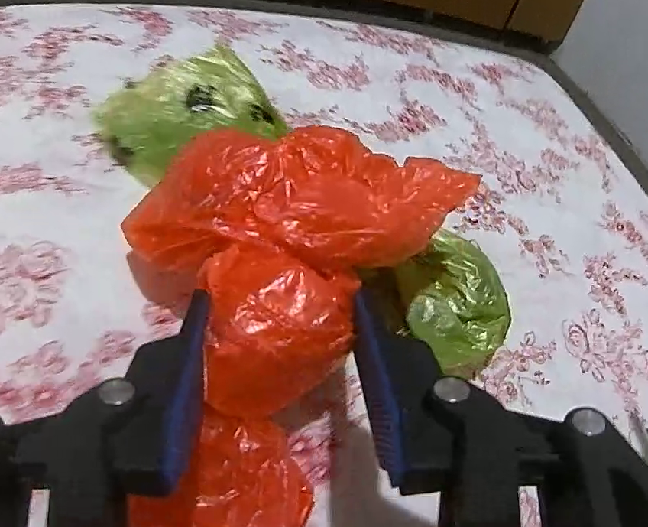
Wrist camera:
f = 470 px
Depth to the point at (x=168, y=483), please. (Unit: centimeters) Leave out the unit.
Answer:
6.5
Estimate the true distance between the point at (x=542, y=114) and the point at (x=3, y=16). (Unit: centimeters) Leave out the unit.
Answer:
40.4
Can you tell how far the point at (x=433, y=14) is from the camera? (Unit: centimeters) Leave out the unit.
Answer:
158.6
